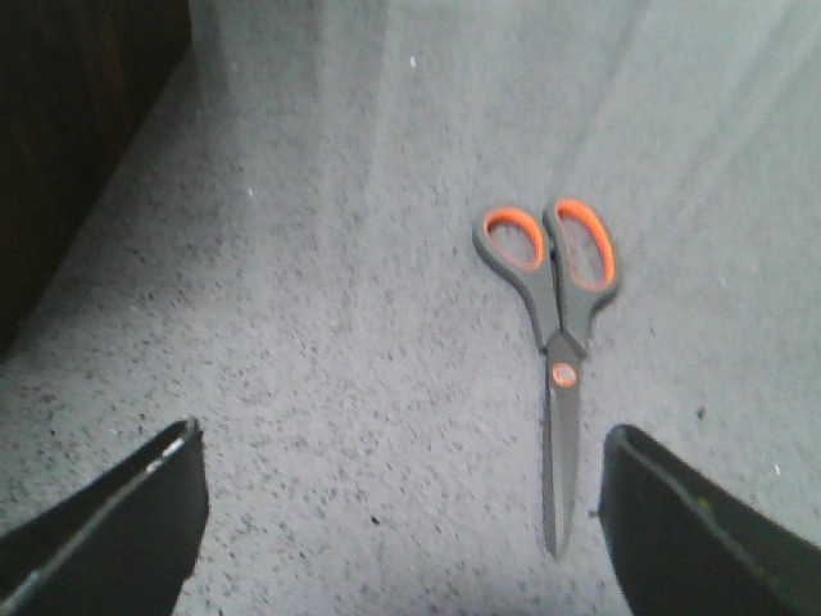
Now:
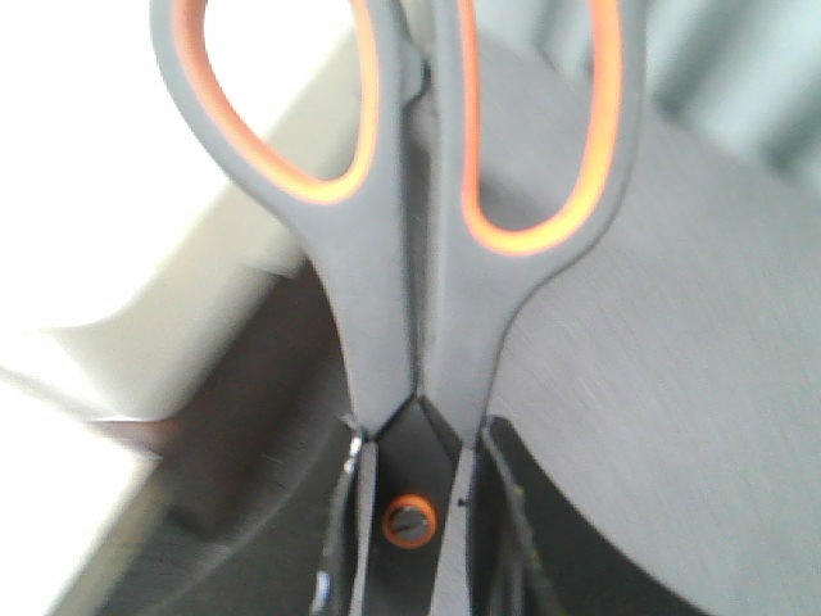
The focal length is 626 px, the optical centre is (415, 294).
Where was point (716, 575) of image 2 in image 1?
[652, 239]
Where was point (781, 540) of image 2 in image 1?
[704, 195]
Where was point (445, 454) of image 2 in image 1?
moved
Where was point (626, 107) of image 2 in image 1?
moved
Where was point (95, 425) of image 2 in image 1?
out of view
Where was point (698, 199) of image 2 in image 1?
out of view
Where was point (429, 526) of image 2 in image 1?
moved
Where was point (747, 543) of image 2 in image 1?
[671, 205]
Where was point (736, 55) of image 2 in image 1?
out of view
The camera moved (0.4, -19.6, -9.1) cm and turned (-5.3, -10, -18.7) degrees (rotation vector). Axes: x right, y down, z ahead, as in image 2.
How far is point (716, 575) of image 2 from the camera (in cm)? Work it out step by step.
Same point in image 1: (652, 239)
Lens distortion: small
With the camera's turn undone = (652, 239) rotated by (5.3, 10, 18.7) degrees = (803, 279)
Disparity in y = 279 - 575 = -296 px
Pixels from centre = 279 - 294 = -15 px
Depth = (focal length * move down - pixels from centre * move ahead) / disparity = (626 * (-19.6) - (-15) * (-9.1)) / (-296) = (-12269.6 - 136.5) / (-296) = -12406.1 / (-296) = 41.9 cm
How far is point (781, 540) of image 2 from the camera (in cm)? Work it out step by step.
Same point in image 1: (704, 195)
Lens distortion: small
With the camera's turn undone = (704, 195) rotated by (5.3, 10, 18.7) degrees = (882, 251)
Disparity in y = 251 - 540 = -289 px
Pixels from centre = 251 - 294 = -43 px
Depth = (focal length * move down - pixels from centre * move ahead) / disparity = (626 * (-19.6) - (-43) * (-9.1)) / (-289) = (-12269.6 - 391.3) / (-289) = -12660.9 / (-289) = 43.8 cm
